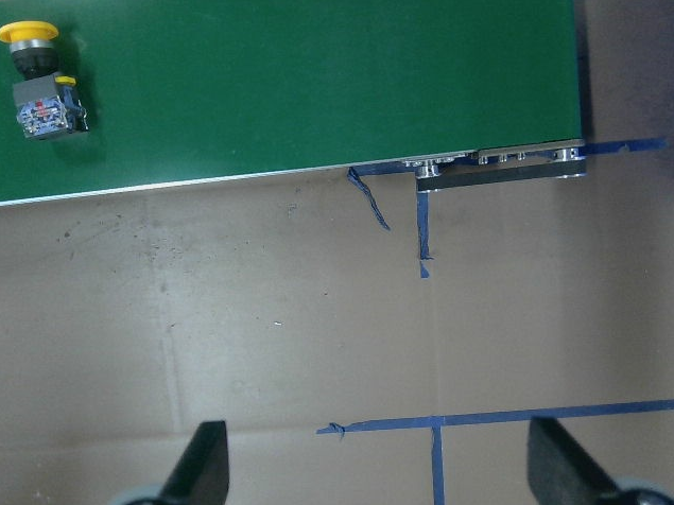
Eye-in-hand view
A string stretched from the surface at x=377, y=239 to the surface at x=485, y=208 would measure 10.0 centimeters.
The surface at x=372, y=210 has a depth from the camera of 44.6 centimeters.
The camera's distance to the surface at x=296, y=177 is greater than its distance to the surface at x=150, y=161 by 6.7 centimeters.
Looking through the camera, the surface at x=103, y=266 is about 46.2 centimeters away.
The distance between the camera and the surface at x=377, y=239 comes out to 44.9 centimeters.
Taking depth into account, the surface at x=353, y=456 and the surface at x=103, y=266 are 29.8 centimeters apart.
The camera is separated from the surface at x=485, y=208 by 44.2 centimeters.
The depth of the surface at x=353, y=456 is 47.4 centimeters.
